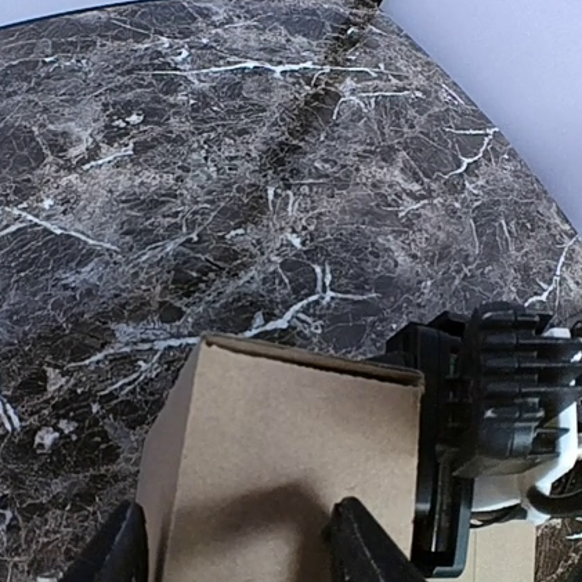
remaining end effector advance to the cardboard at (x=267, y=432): 0.02 m
